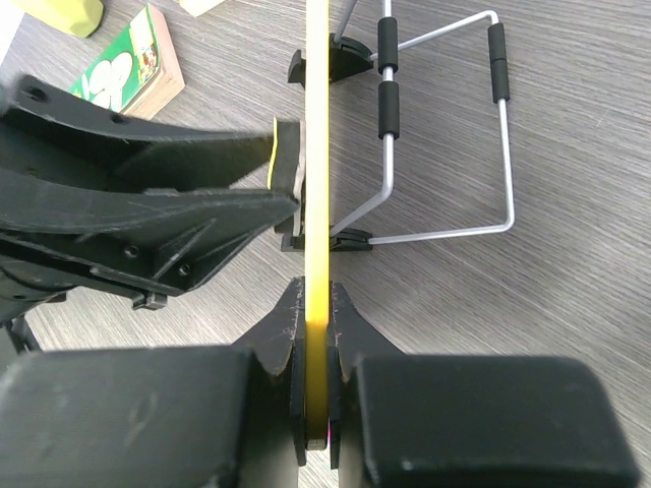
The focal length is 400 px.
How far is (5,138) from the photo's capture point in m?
0.165

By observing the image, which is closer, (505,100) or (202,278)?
(202,278)

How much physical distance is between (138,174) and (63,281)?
0.062m

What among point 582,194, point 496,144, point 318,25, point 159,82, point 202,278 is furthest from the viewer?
point 159,82

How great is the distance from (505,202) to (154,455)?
0.270m

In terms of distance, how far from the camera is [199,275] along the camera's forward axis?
0.210 m

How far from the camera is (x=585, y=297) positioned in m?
0.233

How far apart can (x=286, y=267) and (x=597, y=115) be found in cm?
24.6

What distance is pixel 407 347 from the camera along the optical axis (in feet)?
0.917

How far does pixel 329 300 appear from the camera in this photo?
0.376ft

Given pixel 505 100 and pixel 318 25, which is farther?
pixel 505 100

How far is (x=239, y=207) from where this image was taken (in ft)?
0.584

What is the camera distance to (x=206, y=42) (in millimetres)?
445

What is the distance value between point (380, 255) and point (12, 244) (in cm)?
22.0

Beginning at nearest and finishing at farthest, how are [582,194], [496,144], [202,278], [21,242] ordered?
1. [21,242]
2. [202,278]
3. [582,194]
4. [496,144]

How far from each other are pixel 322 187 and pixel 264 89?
0.308 meters

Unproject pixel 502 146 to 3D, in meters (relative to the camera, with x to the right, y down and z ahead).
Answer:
(0.119, -0.066, 0.268)

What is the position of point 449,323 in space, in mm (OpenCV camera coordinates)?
(82, 54, 268)

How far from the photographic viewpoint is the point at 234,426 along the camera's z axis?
0.034 metres

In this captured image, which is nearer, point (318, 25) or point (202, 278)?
point (318, 25)

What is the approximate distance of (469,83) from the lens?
289mm

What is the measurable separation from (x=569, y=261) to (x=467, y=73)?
0.152 meters

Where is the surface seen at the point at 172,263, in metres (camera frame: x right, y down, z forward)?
(-0.076, 0.010, 0.195)
